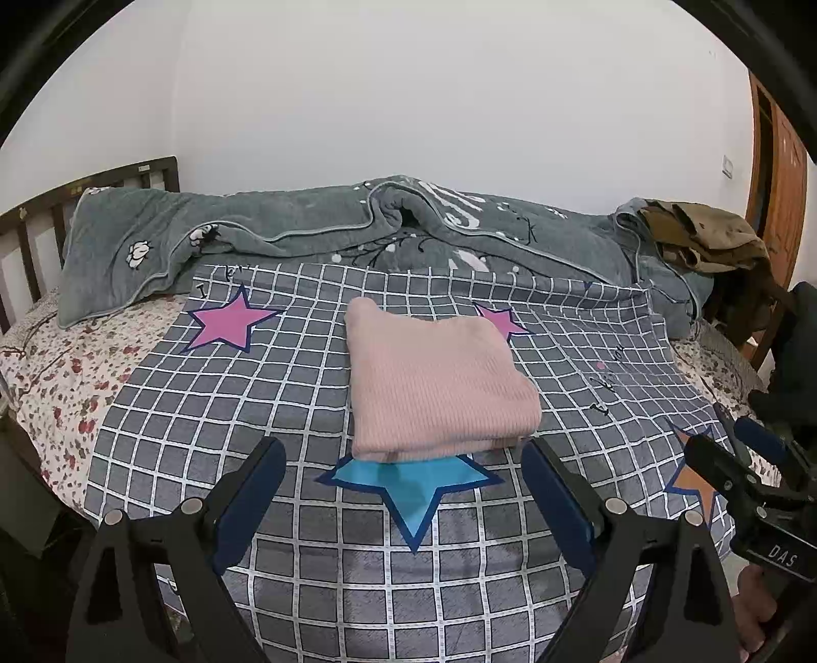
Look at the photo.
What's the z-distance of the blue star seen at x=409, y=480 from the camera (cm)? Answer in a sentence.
The range from the camera to the blue star seen at x=409, y=480 is 28 centimeters.
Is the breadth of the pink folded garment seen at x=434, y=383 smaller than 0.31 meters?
yes
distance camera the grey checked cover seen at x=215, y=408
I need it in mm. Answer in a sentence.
In this image, the depth of the grey checked cover seen at x=215, y=408 is roughly 312 millimeters.
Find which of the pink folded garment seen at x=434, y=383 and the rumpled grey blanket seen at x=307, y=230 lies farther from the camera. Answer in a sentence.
Depth comparison of the pink folded garment seen at x=434, y=383 and the rumpled grey blanket seen at x=307, y=230: the farther is the rumpled grey blanket.
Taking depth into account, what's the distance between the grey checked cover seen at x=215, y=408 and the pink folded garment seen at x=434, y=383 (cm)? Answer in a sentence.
The distance of the grey checked cover seen at x=215, y=408 from the pink folded garment seen at x=434, y=383 is about 25 centimeters.
